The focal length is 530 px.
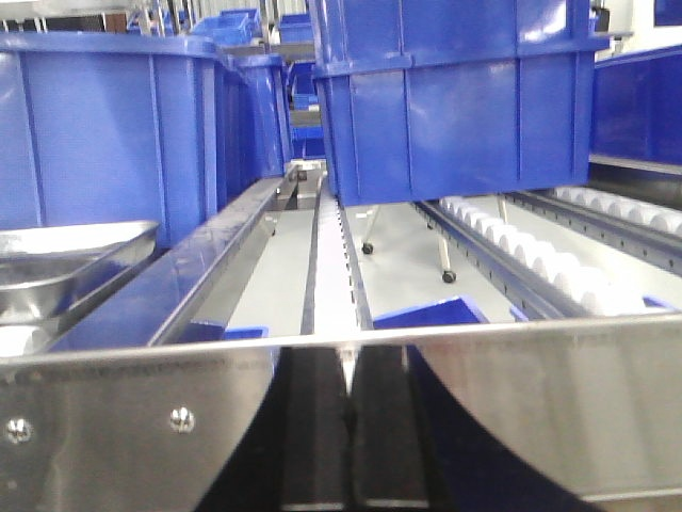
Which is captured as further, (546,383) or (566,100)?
(566,100)

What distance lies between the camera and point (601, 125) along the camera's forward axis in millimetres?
883

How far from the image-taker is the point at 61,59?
0.42m

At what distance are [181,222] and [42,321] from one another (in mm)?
194

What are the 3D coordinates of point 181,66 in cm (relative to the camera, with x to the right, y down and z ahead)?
(-13.0, -14.1, 43.1)

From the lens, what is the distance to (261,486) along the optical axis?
73mm

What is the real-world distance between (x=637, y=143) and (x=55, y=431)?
0.84 metres

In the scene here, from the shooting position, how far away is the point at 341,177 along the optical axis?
2.140 feet

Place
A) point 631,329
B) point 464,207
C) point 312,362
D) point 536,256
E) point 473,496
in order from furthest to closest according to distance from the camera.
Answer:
1. point 464,207
2. point 536,256
3. point 631,329
4. point 312,362
5. point 473,496

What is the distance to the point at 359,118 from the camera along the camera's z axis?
64.4cm

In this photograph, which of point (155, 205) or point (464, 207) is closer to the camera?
point (155, 205)

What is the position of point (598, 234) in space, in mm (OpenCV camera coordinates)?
(285, -6, 589)

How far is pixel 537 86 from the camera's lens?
63.9cm

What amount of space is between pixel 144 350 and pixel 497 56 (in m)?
0.56

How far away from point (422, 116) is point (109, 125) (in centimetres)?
36.5

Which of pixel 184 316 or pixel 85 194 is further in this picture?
pixel 85 194

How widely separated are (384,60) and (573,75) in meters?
0.23

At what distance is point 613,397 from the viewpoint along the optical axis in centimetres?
20.1

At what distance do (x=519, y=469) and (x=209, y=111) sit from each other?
0.44 meters

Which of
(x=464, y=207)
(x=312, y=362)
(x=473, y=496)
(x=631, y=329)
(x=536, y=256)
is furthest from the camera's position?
(x=464, y=207)

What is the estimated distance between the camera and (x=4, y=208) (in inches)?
17.60

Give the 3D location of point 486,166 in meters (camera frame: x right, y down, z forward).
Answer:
(0.183, -0.092, 0.667)

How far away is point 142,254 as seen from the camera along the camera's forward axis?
435 millimetres
